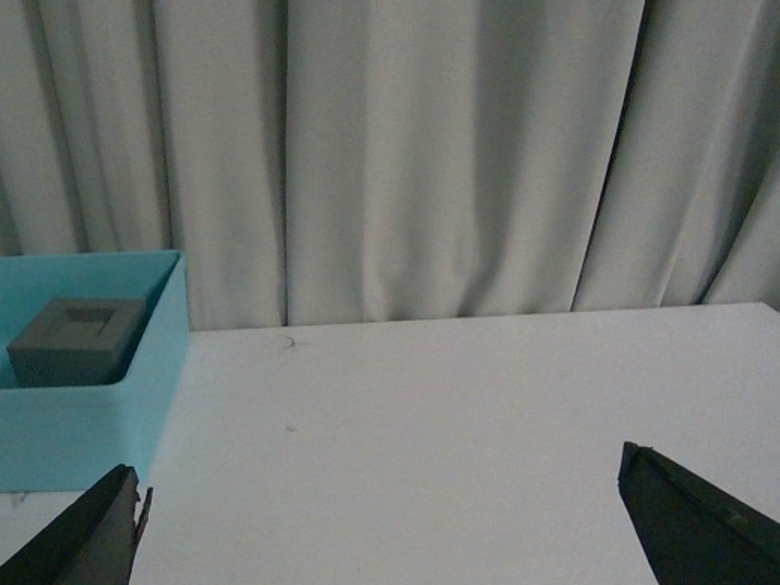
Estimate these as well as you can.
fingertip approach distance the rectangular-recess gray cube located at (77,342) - 0.35 m
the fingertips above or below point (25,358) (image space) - below
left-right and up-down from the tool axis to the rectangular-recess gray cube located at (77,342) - 0.20 m left, 0.18 m down
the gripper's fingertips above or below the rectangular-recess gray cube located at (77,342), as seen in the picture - below
